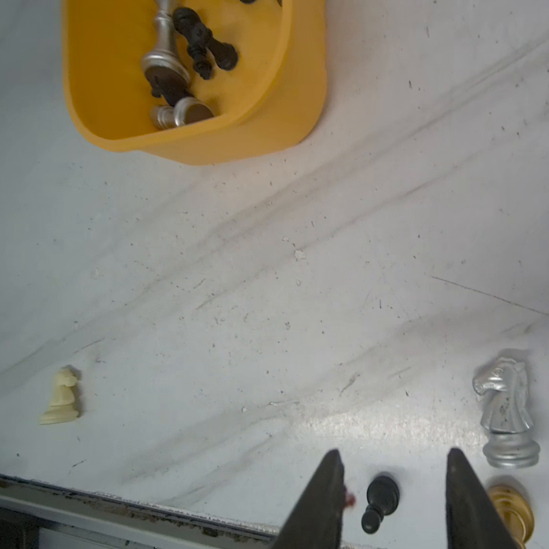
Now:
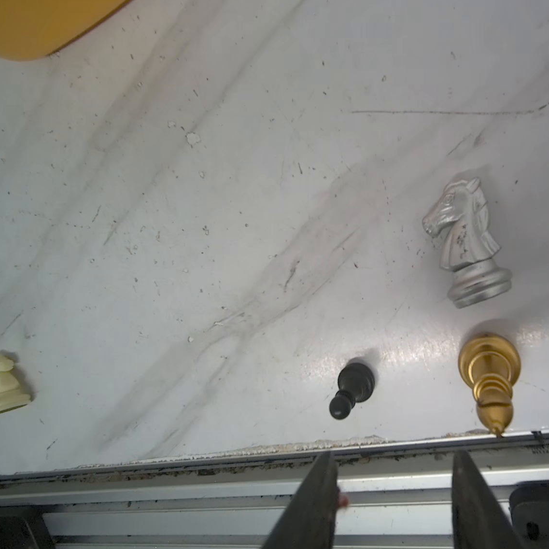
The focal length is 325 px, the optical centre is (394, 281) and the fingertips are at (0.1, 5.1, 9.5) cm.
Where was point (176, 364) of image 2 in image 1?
[224, 427]
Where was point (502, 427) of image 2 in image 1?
out of view
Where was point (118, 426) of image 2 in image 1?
[149, 466]
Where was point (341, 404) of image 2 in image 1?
[373, 519]
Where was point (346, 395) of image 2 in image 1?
[377, 509]
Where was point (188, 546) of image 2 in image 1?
out of view
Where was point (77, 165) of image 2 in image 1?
[197, 243]
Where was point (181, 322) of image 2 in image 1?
[240, 392]
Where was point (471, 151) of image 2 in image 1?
[521, 336]
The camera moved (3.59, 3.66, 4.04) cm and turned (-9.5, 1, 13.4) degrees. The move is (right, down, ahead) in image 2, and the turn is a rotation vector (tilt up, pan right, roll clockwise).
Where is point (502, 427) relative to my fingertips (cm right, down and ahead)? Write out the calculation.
Match in image 1: out of view, so can't triangulate
Depth by eye: about 12.3 cm
Right of the camera: about 4.1 cm
Down from the camera: about 5.2 cm
From the fingertips = (right, down, depth) - fingertips = (4.1, 5.2, 12.3) - (0.1, 5.1, 9.5) = (4.0, 0.1, 2.8) cm
Is that point where the fingertips would close? no
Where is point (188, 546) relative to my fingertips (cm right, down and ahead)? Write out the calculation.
Match in image 1: out of view, so can't triangulate
Depth by eye: about 25.4 cm
Right of the camera: about -16.2 cm
Down from the camera: about 19.4 cm
From the fingertips = (right, down, depth) - fingertips = (-16.2, 19.4, 25.4) - (0.1, 5.1, 9.5) = (-16.3, 14.3, 15.9) cm
Is that point where the fingertips would close? no
